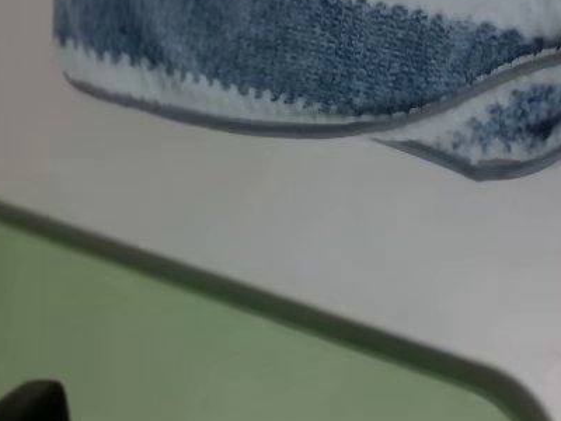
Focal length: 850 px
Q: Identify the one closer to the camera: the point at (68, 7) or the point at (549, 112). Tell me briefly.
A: The point at (549, 112) is closer to the camera.
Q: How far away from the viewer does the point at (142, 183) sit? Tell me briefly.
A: Close to 40cm.
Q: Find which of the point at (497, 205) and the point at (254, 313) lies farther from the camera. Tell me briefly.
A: I think the point at (254, 313).
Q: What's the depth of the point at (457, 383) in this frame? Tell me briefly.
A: Approximately 32cm.
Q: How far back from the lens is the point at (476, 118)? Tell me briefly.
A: Estimated at 27cm.
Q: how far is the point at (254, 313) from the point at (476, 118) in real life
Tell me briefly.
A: 14cm or so.
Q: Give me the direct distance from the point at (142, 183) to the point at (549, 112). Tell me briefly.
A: It's about 20cm.
